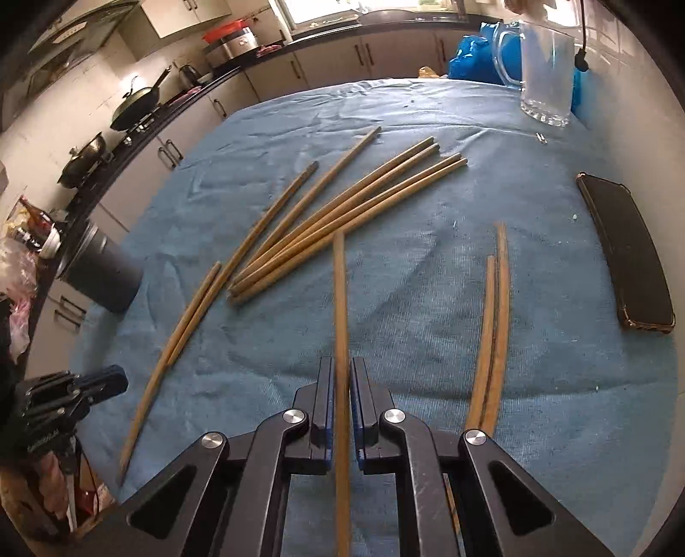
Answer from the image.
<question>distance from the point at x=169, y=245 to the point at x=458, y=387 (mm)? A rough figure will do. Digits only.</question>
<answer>327</answer>
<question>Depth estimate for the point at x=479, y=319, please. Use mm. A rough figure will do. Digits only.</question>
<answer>140</answer>
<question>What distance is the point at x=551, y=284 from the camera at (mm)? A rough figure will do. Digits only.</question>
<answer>134</answer>
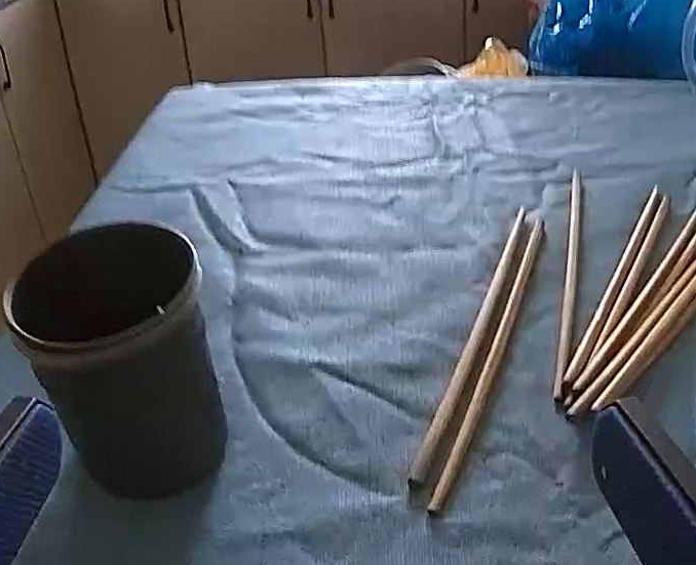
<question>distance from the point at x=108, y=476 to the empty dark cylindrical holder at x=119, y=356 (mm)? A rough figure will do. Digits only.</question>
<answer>77</answer>
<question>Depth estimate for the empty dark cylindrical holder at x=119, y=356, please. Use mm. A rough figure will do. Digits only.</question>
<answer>218</answer>
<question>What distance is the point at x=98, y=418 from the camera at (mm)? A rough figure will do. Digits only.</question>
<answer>234</answer>
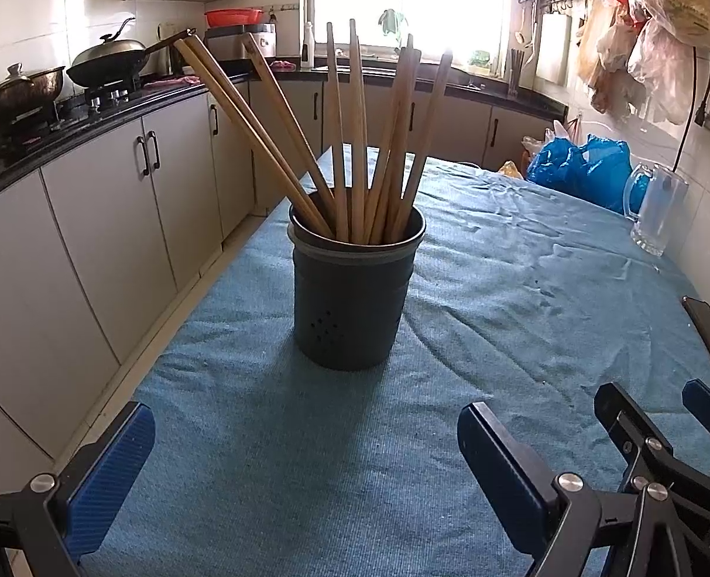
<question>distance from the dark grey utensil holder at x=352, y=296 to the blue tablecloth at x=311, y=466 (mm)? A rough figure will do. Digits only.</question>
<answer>100</answer>
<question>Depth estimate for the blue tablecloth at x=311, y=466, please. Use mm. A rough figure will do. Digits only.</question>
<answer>186</answer>
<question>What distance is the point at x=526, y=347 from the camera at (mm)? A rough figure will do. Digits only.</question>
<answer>284</answer>
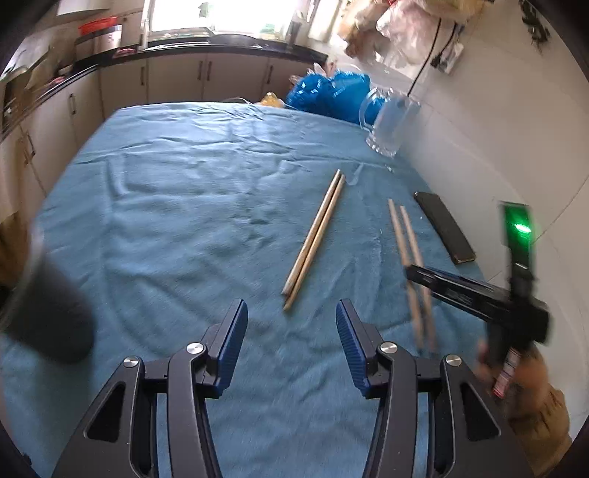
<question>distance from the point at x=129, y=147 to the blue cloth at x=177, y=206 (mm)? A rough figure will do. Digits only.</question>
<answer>178</answer>
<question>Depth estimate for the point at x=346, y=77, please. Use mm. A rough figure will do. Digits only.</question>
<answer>563</answer>
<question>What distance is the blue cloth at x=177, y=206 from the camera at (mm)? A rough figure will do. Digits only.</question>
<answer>226</answer>
